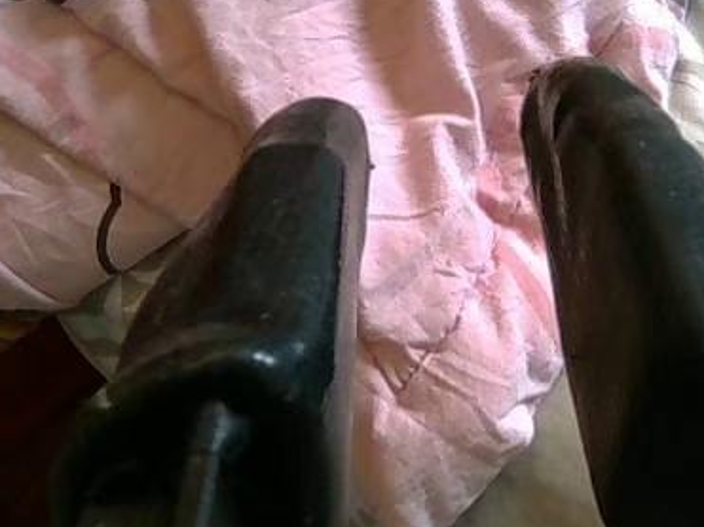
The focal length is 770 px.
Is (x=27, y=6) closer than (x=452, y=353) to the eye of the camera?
No

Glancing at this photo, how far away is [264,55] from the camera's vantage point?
29.6cm

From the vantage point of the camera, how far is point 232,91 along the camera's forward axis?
0.291 metres

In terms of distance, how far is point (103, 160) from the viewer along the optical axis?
0.327 metres

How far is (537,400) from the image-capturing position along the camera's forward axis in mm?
265

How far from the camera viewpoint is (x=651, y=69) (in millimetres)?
315

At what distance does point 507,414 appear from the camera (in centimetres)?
25.8

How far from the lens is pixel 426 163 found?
28.7 centimetres

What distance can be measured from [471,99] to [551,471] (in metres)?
0.146

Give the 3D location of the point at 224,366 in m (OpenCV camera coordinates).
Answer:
(-0.012, 0.010, 0.074)

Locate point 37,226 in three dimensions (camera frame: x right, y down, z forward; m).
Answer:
(-0.132, -0.016, 0.335)

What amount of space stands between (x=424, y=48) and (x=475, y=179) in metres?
0.059

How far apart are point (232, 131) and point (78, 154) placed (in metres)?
0.073

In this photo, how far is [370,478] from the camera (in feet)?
0.864

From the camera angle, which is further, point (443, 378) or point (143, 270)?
point (143, 270)

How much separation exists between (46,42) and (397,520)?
0.801 feet

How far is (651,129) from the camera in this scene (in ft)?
0.246

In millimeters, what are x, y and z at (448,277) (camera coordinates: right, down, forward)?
(34, 5, 269)

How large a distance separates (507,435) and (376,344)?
54mm

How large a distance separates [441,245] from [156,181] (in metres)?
0.125

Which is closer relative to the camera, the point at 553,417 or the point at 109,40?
the point at 553,417
